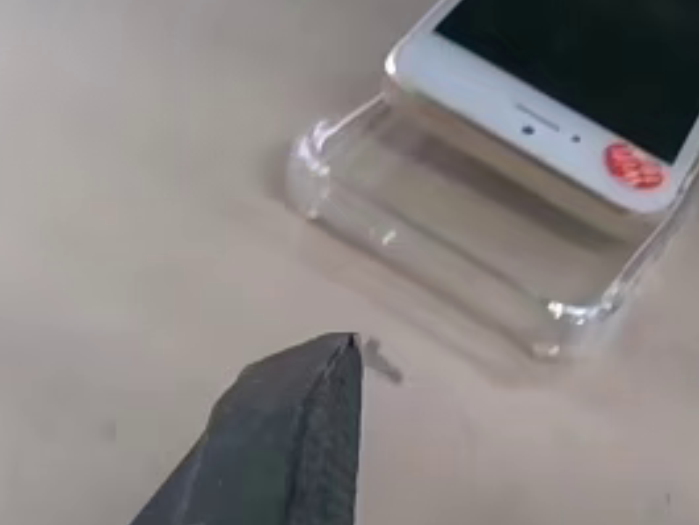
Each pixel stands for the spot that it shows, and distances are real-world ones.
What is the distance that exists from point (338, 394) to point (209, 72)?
3.89 inches

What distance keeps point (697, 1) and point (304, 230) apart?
0.334ft

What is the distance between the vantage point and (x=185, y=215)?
0.532ft

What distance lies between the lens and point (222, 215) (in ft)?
0.54

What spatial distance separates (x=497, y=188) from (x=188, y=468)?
0.12 metres

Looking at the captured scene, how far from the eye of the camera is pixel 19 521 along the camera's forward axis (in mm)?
123

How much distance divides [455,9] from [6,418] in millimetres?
106

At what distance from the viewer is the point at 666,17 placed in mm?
203

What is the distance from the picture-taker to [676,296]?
0.562 ft

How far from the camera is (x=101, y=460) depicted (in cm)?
13.0

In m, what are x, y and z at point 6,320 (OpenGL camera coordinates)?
(-0.045, -0.008, -0.142)

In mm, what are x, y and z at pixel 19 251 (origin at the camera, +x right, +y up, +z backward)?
(-46, 1, -151)

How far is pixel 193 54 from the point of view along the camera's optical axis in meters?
0.19

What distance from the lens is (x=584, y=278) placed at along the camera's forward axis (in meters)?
0.17

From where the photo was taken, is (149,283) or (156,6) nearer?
(149,283)

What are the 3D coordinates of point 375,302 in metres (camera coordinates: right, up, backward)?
(0.004, -0.006, -0.158)

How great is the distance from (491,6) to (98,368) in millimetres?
100

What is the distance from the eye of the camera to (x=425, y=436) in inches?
5.58

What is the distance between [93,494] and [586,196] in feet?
0.29
